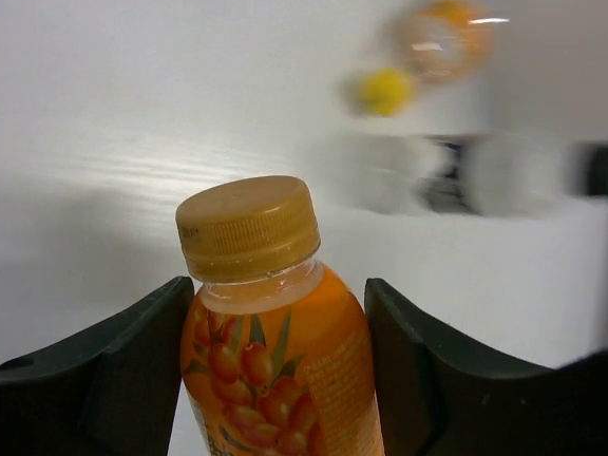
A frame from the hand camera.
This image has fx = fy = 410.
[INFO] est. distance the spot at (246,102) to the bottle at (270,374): 19.2 centimetres
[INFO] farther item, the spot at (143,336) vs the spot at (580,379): The spot at (143,336)
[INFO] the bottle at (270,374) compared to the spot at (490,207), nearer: The bottle at (270,374)
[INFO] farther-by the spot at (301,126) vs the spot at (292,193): 16.3 centimetres
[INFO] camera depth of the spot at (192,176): 24.1 centimetres
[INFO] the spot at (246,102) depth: 25.8 centimetres
